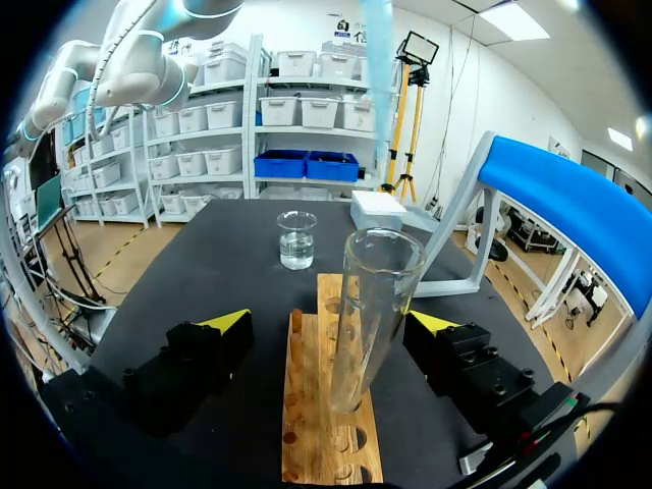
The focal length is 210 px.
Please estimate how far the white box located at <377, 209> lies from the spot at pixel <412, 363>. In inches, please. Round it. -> The distance is about 13 in.
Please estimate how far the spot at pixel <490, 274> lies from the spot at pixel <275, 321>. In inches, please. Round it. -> The distance is about 85 in.
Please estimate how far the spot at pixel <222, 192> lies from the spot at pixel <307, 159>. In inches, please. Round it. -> The distance is about 36 in.
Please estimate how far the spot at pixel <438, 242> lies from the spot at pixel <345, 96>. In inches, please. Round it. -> The distance is about 60 in.
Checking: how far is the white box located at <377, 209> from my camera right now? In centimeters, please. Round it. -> About 46 cm from the camera.
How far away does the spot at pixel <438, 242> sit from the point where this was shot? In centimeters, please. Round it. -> It's roughly 27 cm from the lens.
